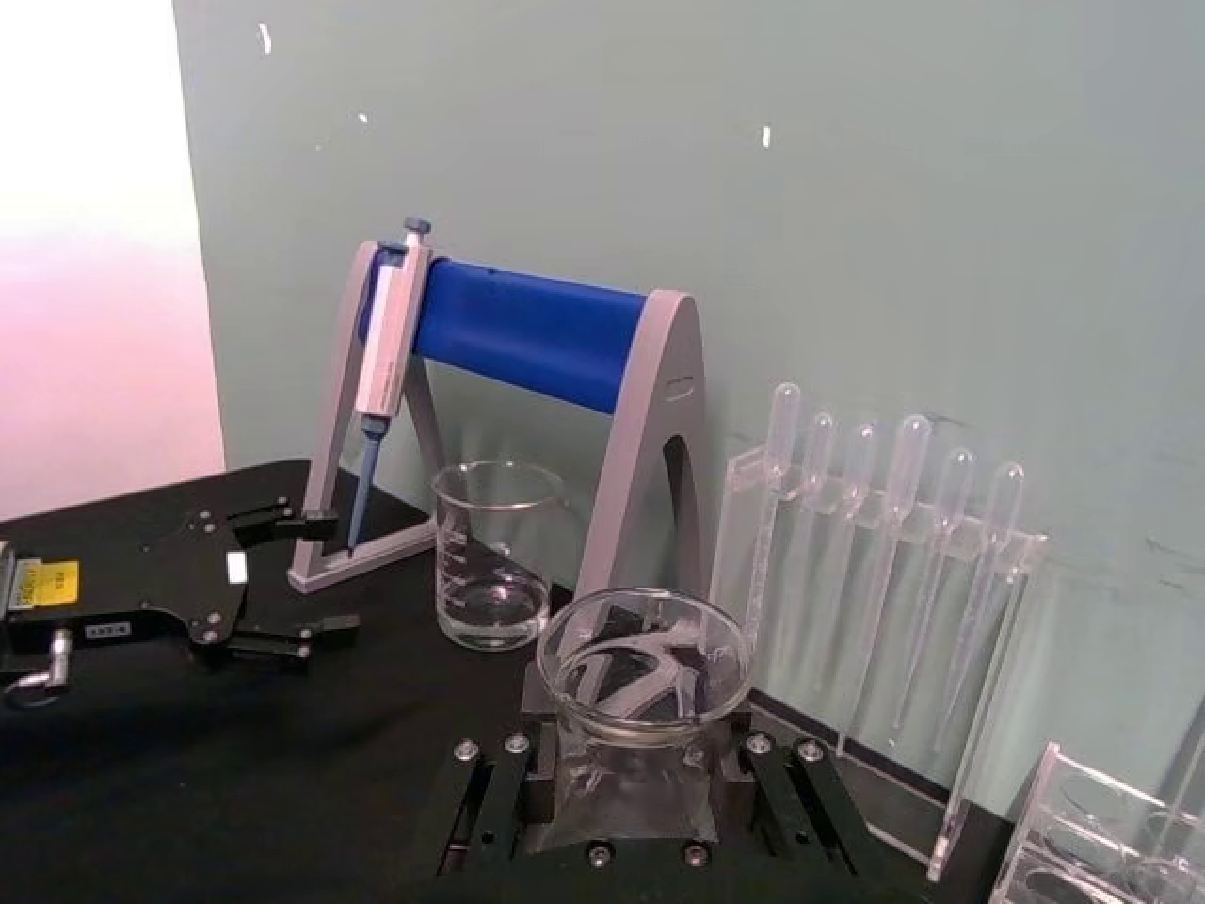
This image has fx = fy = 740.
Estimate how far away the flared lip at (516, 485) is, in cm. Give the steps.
Real size ≈ 9.3 cm
Edges: (432, 485), (562, 485)
Apparent size = 562 - 432 = 130 px
Depth = focal length × real size / apparent size = 740 × 9.3 / 130 = 52.9 cm
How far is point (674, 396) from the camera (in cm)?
41.0
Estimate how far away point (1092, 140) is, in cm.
32.8
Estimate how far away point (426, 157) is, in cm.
63.9
